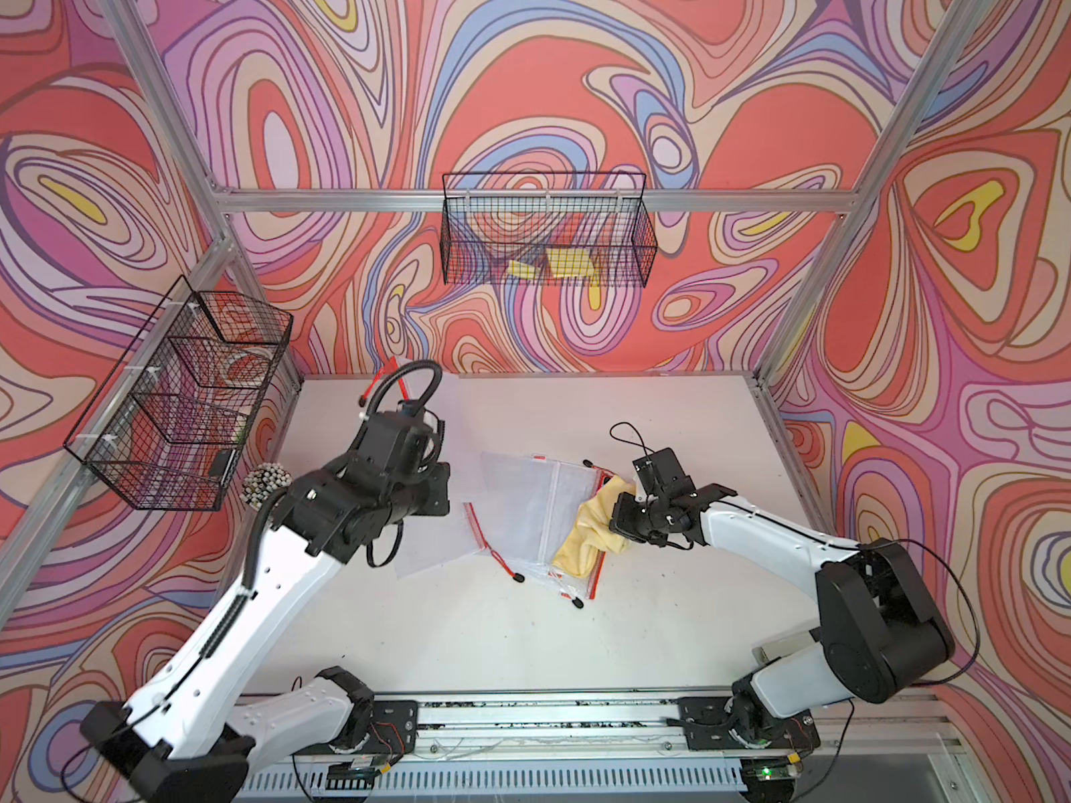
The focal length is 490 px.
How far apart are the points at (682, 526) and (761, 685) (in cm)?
22.5
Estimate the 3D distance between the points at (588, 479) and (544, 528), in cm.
14.7
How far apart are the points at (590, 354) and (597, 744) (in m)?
0.821
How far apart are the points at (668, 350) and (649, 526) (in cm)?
59.0
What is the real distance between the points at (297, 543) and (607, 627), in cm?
60.6
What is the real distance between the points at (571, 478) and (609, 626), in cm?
30.0
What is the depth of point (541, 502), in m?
0.994
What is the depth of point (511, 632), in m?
0.846
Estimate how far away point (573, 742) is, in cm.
74.0
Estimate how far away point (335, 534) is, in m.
0.434
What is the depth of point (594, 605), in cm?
87.6
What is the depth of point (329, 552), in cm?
44.5
